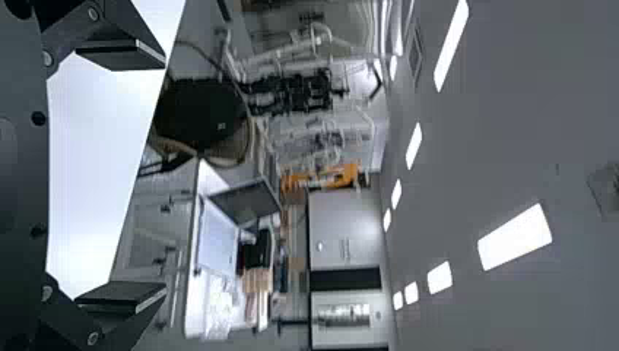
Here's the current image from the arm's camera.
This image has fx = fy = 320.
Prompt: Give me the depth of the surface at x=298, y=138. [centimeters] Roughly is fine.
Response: About 540 cm from the camera.

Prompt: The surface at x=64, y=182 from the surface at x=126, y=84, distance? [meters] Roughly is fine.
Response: I'd say 0.23 m.

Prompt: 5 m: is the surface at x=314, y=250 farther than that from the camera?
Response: yes

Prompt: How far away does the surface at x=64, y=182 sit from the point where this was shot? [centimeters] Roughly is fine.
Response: That's 44 cm.

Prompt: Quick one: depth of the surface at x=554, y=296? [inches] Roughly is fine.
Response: Roughly 93 in from the viewpoint.

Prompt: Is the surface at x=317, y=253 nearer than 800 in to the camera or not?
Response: yes

